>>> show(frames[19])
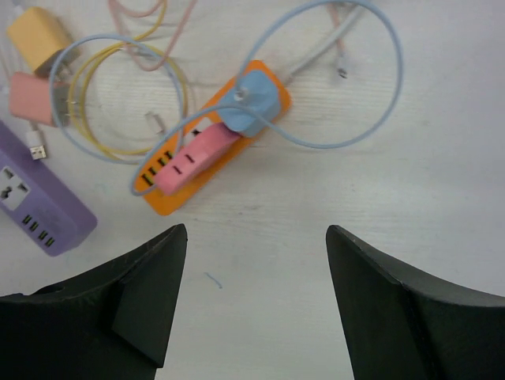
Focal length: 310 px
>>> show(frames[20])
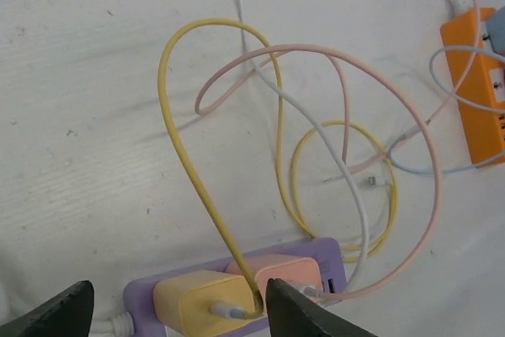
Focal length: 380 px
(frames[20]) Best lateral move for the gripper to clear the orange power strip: left.
